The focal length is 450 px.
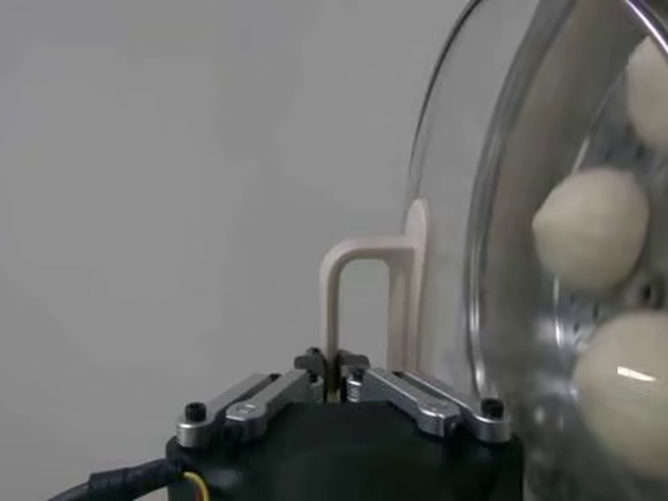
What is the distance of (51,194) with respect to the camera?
51.5 centimetres

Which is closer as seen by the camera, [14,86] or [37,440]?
[14,86]

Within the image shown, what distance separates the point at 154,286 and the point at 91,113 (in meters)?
0.218

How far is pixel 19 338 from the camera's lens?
1.768 feet

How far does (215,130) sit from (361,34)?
0.666ft

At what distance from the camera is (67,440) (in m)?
0.570

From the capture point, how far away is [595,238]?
0.901 feet

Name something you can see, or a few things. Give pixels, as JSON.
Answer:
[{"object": "lid glass", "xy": [506, 164]}]

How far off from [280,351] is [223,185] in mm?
223

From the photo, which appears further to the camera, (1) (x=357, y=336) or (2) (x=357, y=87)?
(1) (x=357, y=336)

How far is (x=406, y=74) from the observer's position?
21.08 inches

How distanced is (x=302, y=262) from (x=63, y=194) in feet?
0.988

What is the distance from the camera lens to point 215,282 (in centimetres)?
55.3

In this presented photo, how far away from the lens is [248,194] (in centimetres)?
54.0

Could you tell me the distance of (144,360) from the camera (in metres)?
0.561

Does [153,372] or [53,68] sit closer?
[53,68]

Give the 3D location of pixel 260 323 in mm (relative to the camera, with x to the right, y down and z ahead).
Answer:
(-95, 93, 568)

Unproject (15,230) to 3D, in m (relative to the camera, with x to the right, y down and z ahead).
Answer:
(-0.387, -0.024, 0.516)
